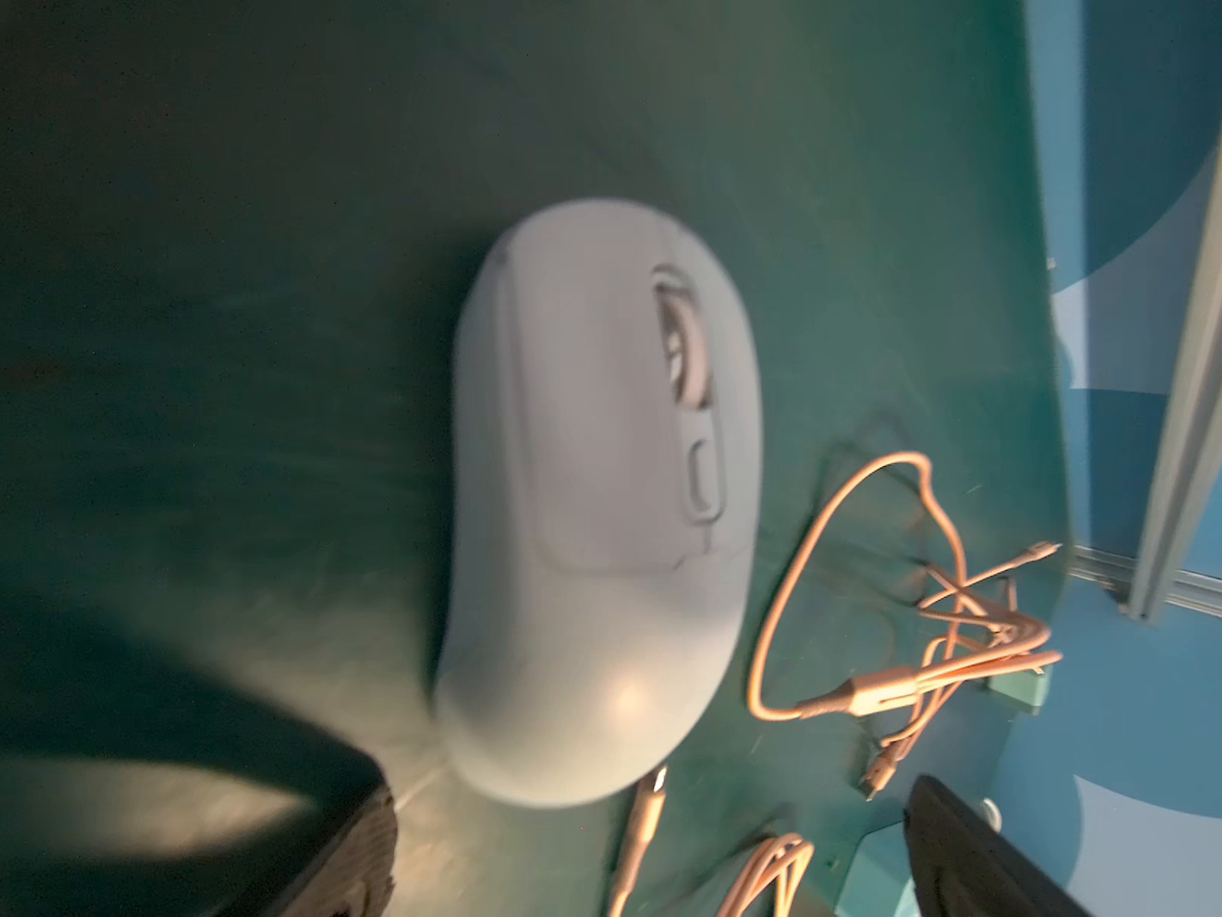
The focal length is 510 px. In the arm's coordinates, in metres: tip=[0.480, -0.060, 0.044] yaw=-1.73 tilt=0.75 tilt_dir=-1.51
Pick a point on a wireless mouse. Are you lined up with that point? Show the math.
Wireless mouse: at (599, 509)
Spot straight below the gripper: (640, 779)
Error right in the picture: about -0.005 m
Error up in the picture: about 0.051 m
Picture right, in the arm's axes = (cos(yaw), sin(yaw)) = (cos(-1.73), sin(-1.73)) = (-0.159, -0.987)
Picture up, in the arm's axes = (-sin(yaw), cos(yaw)) = (0.987, -0.159)
Move = error right * picture right + error up * picture up = -0.005 * (-0.159, -0.987) + 0.051 * (0.987, -0.159) = (0.051, -0.003) m
Goal = tip + move = (0.480, -0.060) + (0.051, -0.003) = (0.531, -0.063) m
Length of the move = sqrt(0.051^2 + (-0.003)^2) = 0.051 m
Lined up (within 0.02 m)? 0.051 >= 0.02, so no
